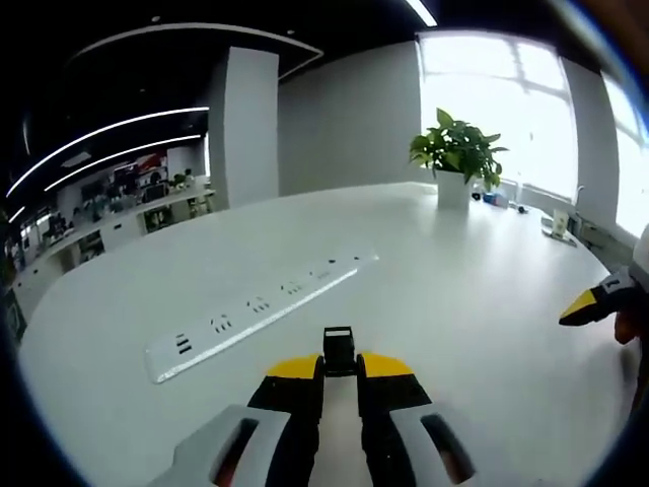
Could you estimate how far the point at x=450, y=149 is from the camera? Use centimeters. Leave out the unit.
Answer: 58.6
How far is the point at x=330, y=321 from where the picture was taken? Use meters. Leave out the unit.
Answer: 0.181
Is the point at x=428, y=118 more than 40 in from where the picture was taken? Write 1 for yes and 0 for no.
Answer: 1
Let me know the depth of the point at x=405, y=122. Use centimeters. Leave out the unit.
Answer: 190.8
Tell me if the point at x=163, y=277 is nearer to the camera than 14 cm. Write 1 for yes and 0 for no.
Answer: 0
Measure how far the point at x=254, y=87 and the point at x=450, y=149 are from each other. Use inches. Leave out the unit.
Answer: 87.4
